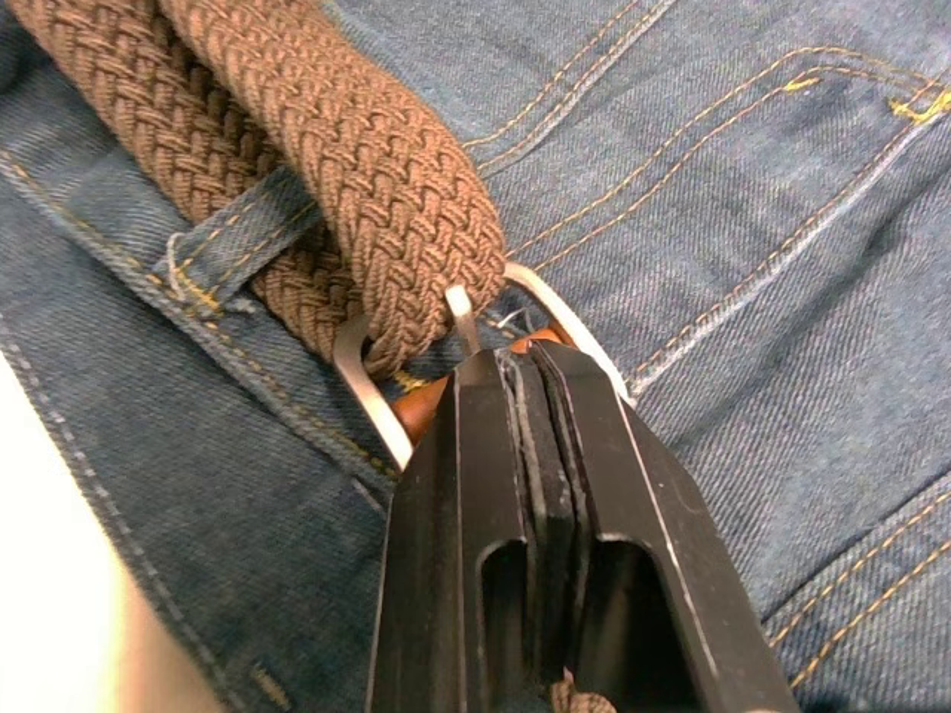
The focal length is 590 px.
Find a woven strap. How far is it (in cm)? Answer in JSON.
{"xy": [358, 165], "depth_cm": 9.5}
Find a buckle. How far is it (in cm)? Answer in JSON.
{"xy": [462, 318], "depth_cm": 10.0}
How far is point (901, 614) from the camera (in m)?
0.09
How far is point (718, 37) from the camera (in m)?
0.16
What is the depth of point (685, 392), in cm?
11.1
